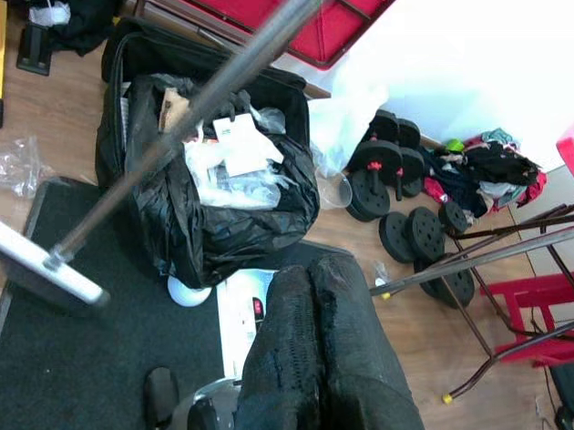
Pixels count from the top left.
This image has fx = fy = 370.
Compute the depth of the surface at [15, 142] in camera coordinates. 75.8 cm
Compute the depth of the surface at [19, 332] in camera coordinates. 65.3 cm
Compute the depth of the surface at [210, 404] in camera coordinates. 49.4 cm
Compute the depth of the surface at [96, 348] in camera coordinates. 70.8 cm
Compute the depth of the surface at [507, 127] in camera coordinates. 171.1 cm
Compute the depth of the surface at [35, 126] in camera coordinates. 80.0 cm
